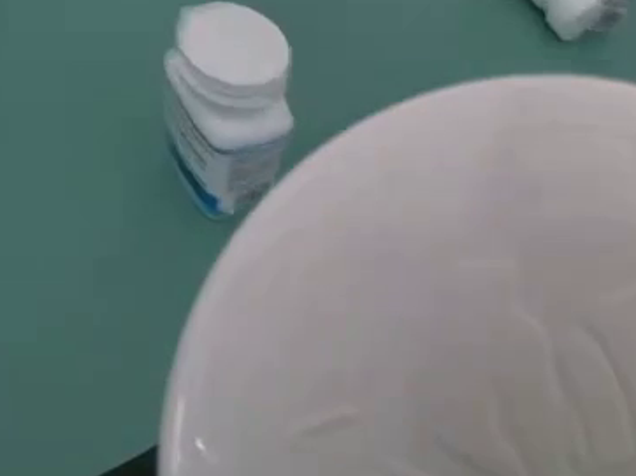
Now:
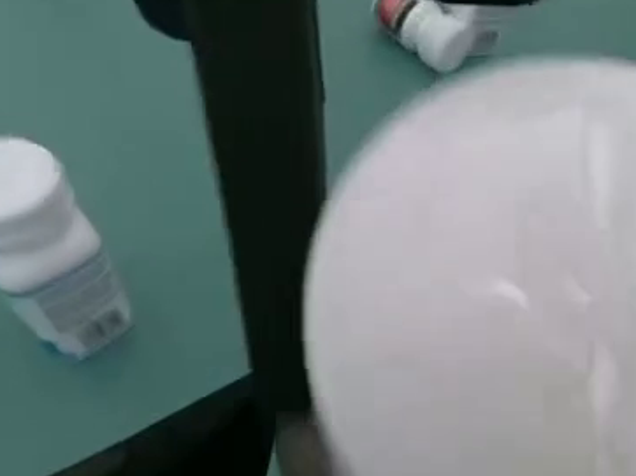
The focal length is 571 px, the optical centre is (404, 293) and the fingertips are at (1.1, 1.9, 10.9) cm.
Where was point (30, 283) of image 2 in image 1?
[232, 144]
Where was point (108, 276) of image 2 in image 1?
[279, 153]
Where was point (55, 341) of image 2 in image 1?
[218, 198]
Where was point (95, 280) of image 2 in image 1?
[271, 154]
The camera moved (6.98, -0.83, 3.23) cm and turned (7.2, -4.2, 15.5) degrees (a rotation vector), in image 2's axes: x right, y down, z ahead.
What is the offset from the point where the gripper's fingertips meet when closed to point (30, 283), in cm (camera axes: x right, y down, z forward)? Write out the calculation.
Same point in image 1: (232, 144)
Lens distortion: small
Without the rotation = (232, 144) rotated by (-7.2, 4.2, -15.5) degrees = (257, 263)
Shift in x = 257 - 30 = 227 px
Pixels from centre = 257 - 404 = -147 px
Depth = (focal length × move right - pixels from centre × move ahead) / shift = (571 × 6.98 - (-147) × 3.23) / 227 = (3985.58 - (-474.81)) / 227 = 4460.39 / 227 = 19.6 cm
Right of the camera ≈ -13.0 cm
Down from the camera ≈ -0.3 cm
Offset = (right, down, depth) - fingertips = (-13.0, -0.3, 19.6) - (1.1, 1.9, 10.9) = (-14.1, -2.2, 8.7) cm
Between the fingers? no
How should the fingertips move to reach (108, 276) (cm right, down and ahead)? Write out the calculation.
Same point in image 1: (279, 153)
Lens distortion: small
Without the rotation = (279, 153) rotated by (-7.2, 4.2, -15.5) degrees = (302, 259)
Shift in x = 302 - 108 = 194 px
Pixels from centre = 302 - 404 = -102 px
Depth = (focal length × move right - pixels from centre × move ahead) / shift = (571 × 6.98 - (-102) × 3.23) / 194 = (3985.58 - (-329.46)) / 194 = 4315.04 / 194 = 22.2 cm
Right of the camera = (x - centre x) × depth / focal length = (108 - 404) × 22.2 / 571 = -11.5 cm
Down from the camera = (y - centre y) × depth / focal length = (276 - 293) × 22.2 / 571 = -0.7 cm
Offset = (right, down, depth) - fingertips = (-11.5, -0.7, 22.2) - (1.1, 1.9, 10.9) = (-12.6, -2.6, 11.3) cm
Between the fingers? no
